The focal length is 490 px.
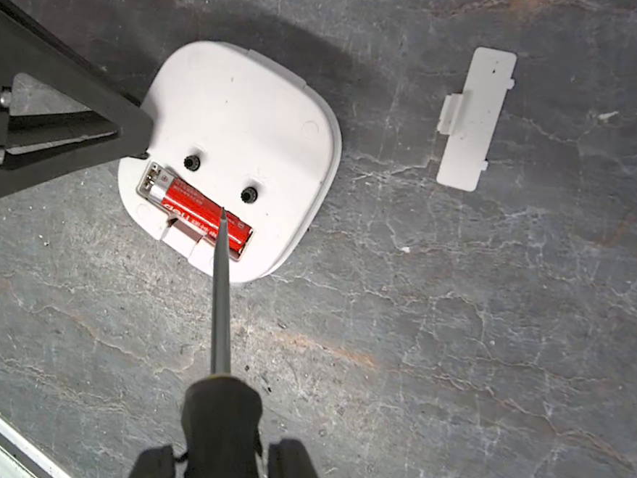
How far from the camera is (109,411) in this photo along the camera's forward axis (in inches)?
11.00

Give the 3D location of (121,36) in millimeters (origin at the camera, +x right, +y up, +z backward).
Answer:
(-108, 104, -246)

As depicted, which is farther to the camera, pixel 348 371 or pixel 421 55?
pixel 348 371

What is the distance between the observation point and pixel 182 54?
0.208 metres

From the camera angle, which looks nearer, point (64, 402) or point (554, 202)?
point (554, 202)

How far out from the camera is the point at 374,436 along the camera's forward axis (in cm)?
26.6

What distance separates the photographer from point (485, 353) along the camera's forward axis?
25.5 centimetres

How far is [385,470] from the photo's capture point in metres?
0.268

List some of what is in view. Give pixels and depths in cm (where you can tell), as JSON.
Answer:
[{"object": "grey bench", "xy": [589, 314], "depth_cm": 24.8}, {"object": "black-and-yellow-handled screwdriver", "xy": [219, 413]}, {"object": "white rounded-square plastic alarm", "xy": [243, 119], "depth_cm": 21.2}, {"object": "red cylindrical battery", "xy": [197, 209], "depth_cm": 22.3}]

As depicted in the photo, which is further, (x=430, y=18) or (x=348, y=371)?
(x=348, y=371)

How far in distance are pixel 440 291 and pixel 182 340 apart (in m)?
0.137

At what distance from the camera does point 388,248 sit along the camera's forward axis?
0.818 feet

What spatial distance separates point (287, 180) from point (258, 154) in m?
0.017

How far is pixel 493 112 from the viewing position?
0.767 feet

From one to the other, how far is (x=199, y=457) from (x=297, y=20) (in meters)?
0.206

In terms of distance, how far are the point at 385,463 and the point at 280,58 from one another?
0.199 m

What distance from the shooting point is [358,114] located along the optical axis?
0.240 metres

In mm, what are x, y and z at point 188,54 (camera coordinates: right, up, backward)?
(-59, 78, -208)
